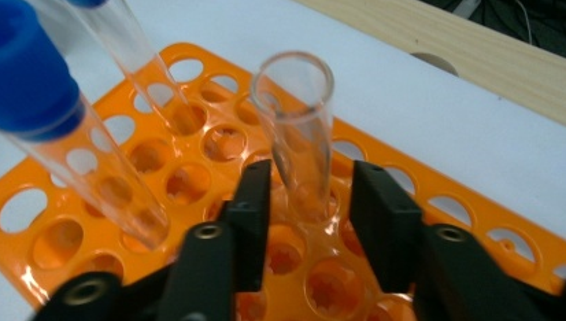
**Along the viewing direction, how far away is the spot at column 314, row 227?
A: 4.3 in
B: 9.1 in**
A: 4.3 in

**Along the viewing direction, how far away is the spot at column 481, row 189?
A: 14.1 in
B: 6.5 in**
B: 6.5 in

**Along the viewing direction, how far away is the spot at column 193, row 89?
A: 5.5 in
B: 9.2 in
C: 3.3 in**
A: 5.5 in

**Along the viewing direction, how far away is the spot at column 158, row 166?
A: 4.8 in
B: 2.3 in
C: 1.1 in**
A: 4.8 in

